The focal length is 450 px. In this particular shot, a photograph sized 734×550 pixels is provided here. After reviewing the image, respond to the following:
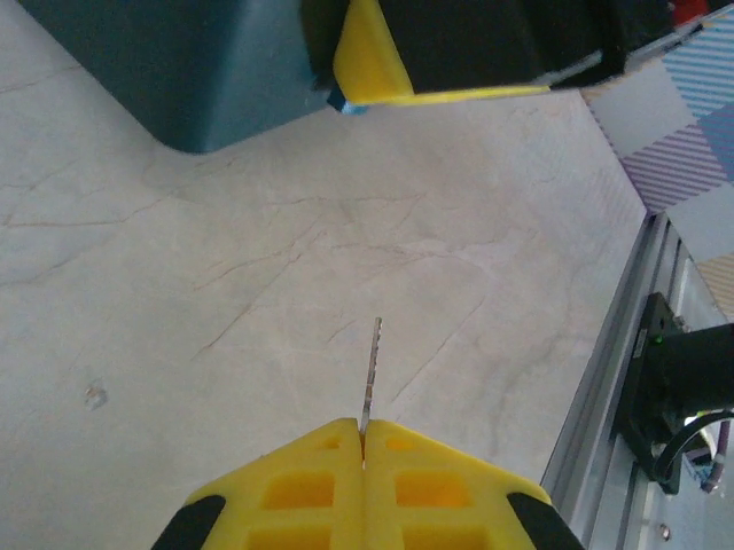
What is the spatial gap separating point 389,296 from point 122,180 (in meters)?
0.120

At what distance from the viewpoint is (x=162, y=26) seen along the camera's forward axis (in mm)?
119

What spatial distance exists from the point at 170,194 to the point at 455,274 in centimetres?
15.5

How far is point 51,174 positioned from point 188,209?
0.139 ft

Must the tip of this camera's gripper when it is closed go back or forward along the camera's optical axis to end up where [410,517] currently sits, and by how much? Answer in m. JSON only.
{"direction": "back", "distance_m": 0.034}

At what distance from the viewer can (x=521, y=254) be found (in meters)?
0.308

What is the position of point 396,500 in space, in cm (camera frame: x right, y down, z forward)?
(0.5, 3.1, 6.3)

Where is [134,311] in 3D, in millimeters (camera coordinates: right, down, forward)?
(-70, 11, 139)

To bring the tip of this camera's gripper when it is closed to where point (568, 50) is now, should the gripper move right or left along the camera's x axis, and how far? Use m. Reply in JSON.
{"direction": "right", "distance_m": 0.051}

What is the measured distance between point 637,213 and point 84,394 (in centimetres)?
57.1

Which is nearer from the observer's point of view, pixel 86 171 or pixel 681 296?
pixel 86 171

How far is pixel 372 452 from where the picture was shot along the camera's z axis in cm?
7.6

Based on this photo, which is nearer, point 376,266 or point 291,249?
point 291,249

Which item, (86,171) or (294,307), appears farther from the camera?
(294,307)

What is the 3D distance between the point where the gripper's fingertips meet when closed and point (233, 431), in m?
0.069

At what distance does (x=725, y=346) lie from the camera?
1.072 ft

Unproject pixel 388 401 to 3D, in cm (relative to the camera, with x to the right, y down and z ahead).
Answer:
(1.2, 5.3, 19.1)

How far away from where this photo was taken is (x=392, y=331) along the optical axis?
206 mm

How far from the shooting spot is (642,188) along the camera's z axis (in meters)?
0.607

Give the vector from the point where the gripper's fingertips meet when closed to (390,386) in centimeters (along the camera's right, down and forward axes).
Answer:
(1.2, 1.2, 10.2)

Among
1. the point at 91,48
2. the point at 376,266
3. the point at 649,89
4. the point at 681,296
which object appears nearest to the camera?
the point at 91,48

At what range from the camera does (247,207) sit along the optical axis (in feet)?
0.585

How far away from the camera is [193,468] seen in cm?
13.4

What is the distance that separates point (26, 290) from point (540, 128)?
0.413 m

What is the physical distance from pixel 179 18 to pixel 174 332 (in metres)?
0.090

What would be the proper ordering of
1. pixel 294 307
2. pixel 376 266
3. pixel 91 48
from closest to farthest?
pixel 91 48 → pixel 294 307 → pixel 376 266

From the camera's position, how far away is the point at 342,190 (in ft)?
0.710
